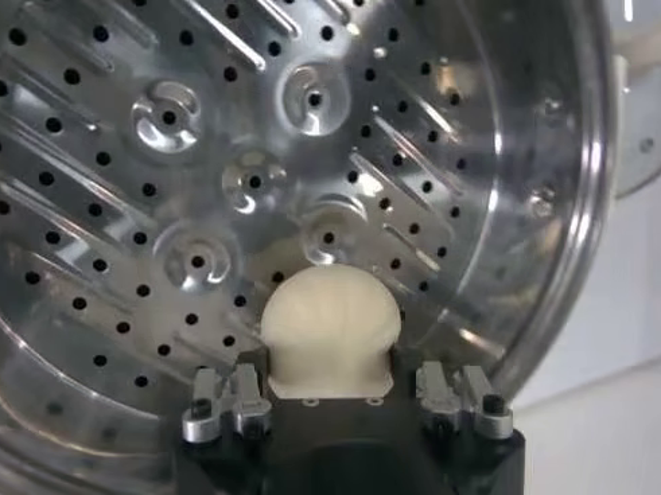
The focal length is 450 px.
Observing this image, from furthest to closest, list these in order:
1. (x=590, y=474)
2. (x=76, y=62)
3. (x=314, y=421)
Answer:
(x=590, y=474), (x=76, y=62), (x=314, y=421)

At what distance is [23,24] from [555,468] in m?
0.608

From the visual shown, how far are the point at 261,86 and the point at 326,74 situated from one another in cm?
3.4

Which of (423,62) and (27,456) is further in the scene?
(423,62)

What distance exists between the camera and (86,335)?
0.226 metres

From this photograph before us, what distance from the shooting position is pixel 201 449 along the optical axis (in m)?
0.138

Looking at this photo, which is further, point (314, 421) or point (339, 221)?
point (339, 221)

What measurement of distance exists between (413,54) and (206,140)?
0.384 ft

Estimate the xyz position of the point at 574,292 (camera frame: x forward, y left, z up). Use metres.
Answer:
(0.213, -0.114, -0.021)

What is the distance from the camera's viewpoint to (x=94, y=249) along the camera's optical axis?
0.217 metres

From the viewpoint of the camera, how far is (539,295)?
220mm

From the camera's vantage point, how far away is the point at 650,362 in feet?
1.807

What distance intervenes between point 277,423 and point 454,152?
0.179 metres

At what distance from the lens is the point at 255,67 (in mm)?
217

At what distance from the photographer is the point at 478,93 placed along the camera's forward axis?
0.821 feet

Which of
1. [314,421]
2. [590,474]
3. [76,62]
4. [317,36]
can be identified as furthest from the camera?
[590,474]

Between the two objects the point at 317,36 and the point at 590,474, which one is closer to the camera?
the point at 317,36

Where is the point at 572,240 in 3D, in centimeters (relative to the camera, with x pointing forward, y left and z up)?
(21.1, -11.2, 0.3)

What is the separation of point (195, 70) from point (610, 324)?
0.527 m

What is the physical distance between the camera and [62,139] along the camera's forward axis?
20.1 centimetres

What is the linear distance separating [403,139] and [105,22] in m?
0.155

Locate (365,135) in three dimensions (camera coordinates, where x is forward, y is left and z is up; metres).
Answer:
(0.245, -0.019, 0.061)

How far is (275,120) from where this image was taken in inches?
8.94
